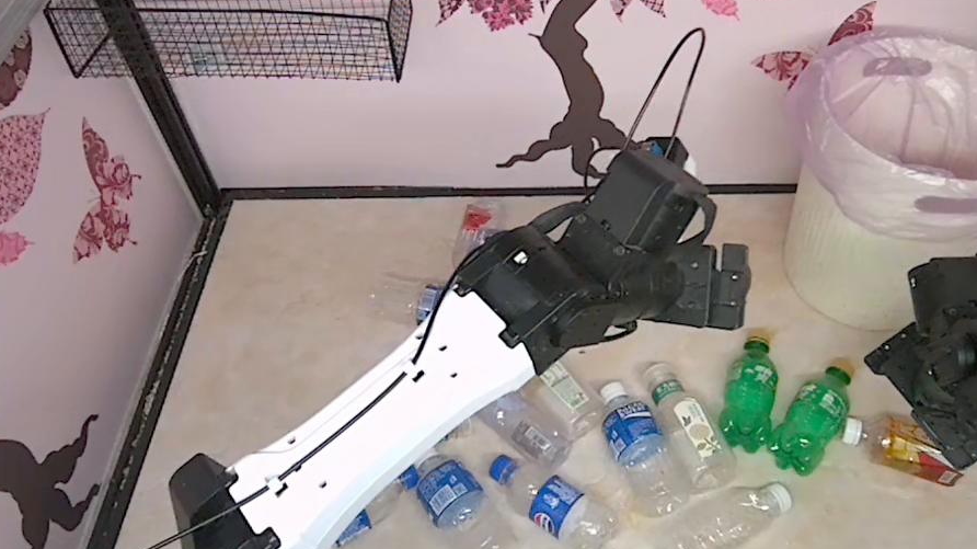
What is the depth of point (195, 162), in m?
1.183
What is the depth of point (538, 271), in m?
0.492
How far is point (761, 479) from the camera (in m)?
0.930
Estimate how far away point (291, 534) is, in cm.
42.5
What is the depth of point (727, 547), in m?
0.889
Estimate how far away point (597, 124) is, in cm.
119.6
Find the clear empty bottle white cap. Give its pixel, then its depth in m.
(723, 518), 0.893 m
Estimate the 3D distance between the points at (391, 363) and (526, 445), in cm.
47.6
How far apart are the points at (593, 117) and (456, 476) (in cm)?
57.8
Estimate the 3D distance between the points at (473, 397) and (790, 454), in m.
0.553
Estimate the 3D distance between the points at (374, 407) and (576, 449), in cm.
53.6
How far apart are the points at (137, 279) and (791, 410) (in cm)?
86.7
